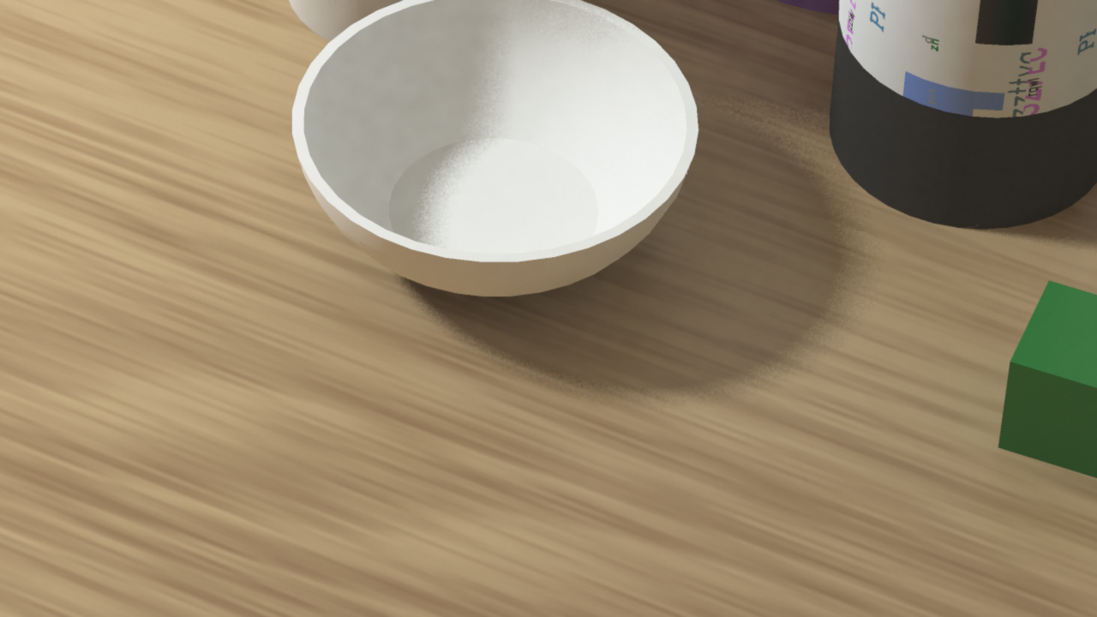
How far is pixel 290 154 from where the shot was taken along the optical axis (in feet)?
3.863

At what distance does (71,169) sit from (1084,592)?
0.295 m

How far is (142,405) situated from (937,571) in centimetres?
20.4

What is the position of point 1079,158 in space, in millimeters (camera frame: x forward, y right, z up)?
(1158, 139, 39)

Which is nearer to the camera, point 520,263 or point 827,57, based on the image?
point 520,263

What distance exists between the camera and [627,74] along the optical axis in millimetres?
1165

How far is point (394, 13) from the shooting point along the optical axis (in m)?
1.165

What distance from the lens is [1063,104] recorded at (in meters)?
1.138

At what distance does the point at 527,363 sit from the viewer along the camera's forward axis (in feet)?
3.689

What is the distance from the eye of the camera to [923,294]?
45.09 inches

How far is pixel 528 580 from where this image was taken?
1073 mm

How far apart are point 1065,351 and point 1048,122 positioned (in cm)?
7.8

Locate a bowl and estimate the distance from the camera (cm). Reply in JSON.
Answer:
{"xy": [494, 140], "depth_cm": 117.7}

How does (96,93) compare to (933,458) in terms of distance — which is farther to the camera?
(96,93)

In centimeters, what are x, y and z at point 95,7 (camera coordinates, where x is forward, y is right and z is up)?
(121.8, -12.5, 8.3)

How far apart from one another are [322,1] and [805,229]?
14.8 cm

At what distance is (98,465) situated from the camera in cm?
109.6
